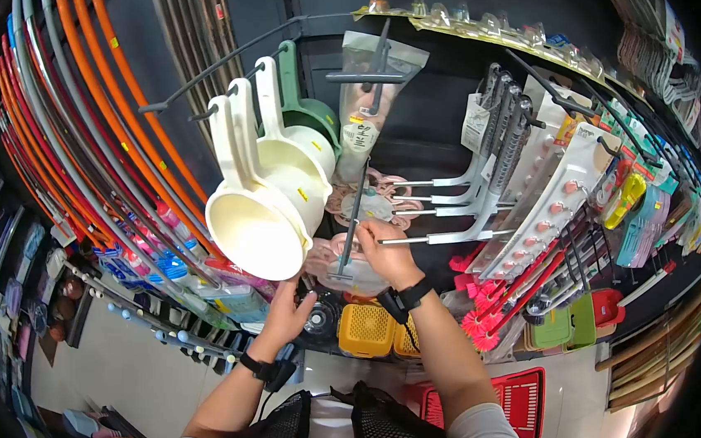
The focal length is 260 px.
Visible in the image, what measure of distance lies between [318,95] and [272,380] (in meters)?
0.59

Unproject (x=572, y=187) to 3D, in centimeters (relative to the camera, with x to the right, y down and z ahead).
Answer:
(29.3, -3.6, 23.6)

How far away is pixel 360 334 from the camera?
108.2cm

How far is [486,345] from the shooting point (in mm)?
688

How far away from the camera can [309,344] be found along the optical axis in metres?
1.15

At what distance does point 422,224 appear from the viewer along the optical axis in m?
0.98

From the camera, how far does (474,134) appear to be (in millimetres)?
291

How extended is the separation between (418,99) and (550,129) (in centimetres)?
31.3

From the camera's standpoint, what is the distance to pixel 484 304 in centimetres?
77.5

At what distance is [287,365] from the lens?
0.41m

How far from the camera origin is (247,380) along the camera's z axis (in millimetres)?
331

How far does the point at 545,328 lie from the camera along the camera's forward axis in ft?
2.90

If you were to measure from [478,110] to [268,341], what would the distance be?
47.2 centimetres

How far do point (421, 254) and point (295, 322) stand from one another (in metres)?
0.82

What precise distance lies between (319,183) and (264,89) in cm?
16.6

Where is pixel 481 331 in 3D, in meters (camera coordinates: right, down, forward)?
(0.446, 0.384, 0.720)

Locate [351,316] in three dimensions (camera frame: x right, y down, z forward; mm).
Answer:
(8, 444, 1096)
